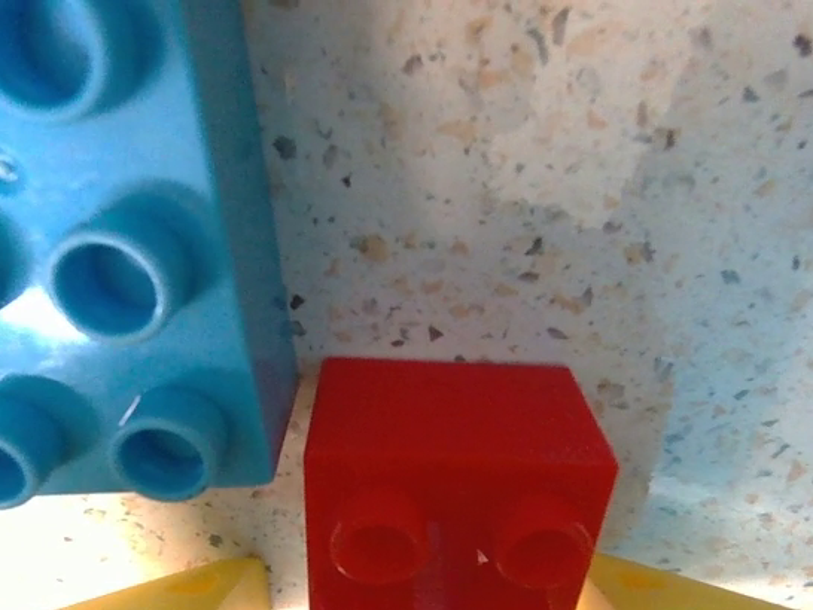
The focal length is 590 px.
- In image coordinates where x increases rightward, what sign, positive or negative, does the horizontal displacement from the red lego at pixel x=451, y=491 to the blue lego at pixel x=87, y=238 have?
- Negative
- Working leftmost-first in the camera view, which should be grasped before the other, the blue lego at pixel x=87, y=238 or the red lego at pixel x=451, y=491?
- The blue lego
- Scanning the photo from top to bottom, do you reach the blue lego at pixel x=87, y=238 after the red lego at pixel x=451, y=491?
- No
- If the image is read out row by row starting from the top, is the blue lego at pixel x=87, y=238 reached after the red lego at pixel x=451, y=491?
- No
